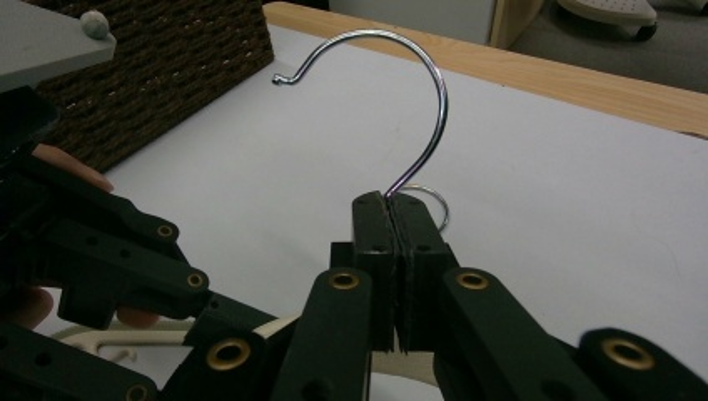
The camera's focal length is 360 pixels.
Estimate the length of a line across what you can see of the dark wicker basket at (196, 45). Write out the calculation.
Real size ~ 15.3 cm
Edges: (40, 85), (236, 85)
Size in pixels = 236 - 40 = 196 px
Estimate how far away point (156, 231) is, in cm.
11.0
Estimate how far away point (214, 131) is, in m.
0.321
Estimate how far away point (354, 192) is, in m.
0.256
